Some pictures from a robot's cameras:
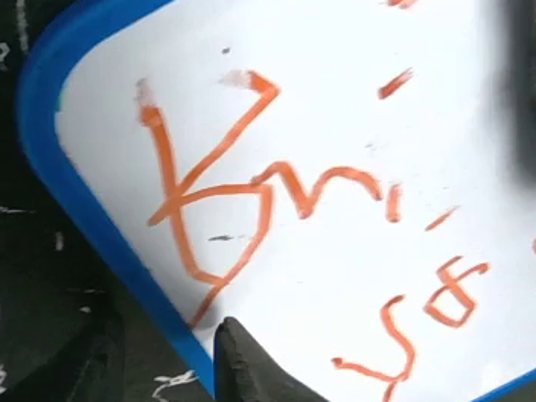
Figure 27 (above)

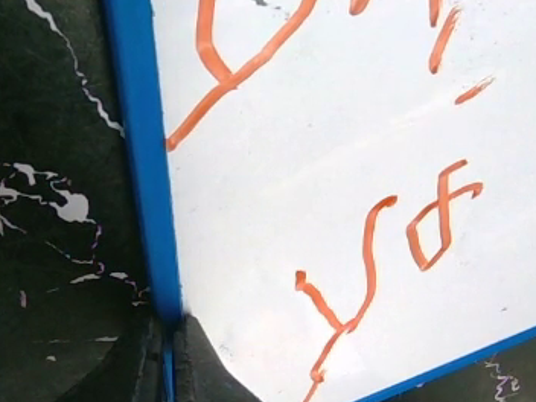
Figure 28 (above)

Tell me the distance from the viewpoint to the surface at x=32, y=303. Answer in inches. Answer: 4.9 inches
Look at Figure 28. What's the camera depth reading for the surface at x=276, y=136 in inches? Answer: 4.9 inches
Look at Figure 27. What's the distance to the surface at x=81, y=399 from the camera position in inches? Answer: 3.4 inches
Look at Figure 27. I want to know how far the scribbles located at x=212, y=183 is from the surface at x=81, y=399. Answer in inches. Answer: 2.0 inches
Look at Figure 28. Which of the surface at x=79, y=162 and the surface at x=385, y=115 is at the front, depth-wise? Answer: The surface at x=79, y=162
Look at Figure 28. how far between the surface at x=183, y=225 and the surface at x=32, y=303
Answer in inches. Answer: 1.3 inches
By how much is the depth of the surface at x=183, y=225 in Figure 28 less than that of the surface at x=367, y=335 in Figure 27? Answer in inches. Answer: 2.4 inches
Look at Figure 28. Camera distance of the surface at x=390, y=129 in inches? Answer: 5.4 inches
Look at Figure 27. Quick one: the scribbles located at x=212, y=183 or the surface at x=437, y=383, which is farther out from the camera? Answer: The surface at x=437, y=383
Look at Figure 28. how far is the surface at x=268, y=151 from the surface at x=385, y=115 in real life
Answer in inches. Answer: 1.0 inches
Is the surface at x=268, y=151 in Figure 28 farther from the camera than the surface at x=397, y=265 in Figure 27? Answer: Nope
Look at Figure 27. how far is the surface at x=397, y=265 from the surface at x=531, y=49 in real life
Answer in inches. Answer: 2.4 inches
